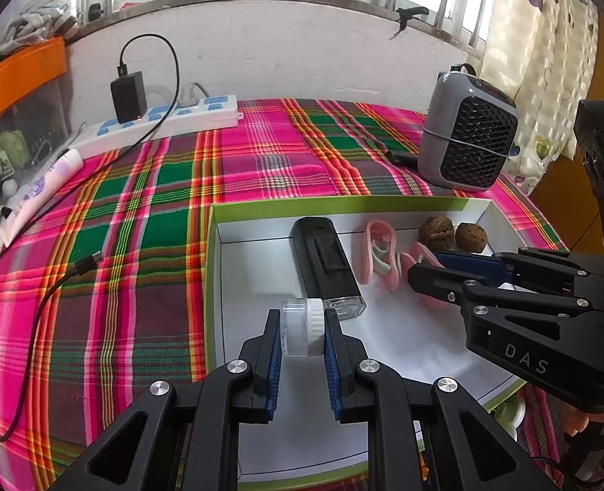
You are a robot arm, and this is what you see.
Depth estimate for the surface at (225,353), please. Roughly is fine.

12cm

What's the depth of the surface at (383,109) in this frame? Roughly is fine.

42cm

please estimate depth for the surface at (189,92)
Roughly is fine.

28cm

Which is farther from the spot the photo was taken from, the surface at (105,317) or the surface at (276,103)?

the surface at (276,103)

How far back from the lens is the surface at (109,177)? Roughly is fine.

21cm

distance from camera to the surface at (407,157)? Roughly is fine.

27cm

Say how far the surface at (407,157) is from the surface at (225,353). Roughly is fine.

27cm

